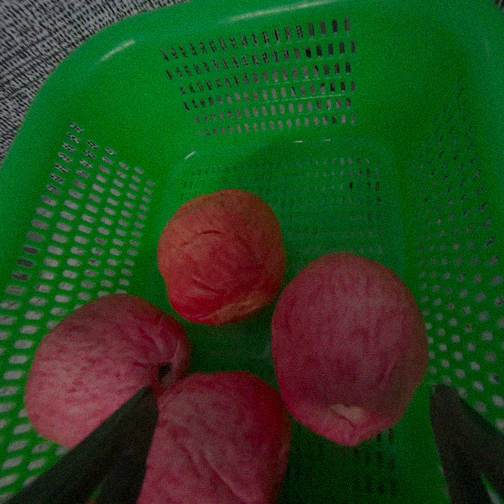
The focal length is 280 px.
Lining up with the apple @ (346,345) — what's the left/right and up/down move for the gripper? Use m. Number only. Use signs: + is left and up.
-0.020, 0.002
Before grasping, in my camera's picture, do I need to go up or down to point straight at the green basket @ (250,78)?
up
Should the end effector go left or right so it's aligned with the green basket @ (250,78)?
left
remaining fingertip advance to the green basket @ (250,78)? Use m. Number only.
0.164
